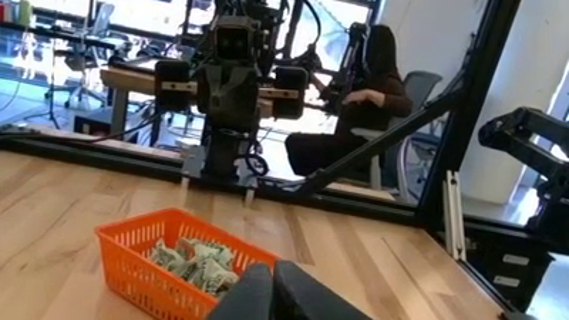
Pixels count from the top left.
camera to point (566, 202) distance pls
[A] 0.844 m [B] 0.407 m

A

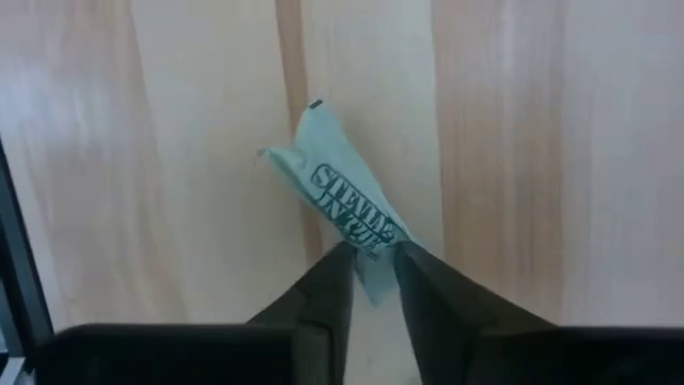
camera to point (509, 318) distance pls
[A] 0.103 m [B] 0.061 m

B

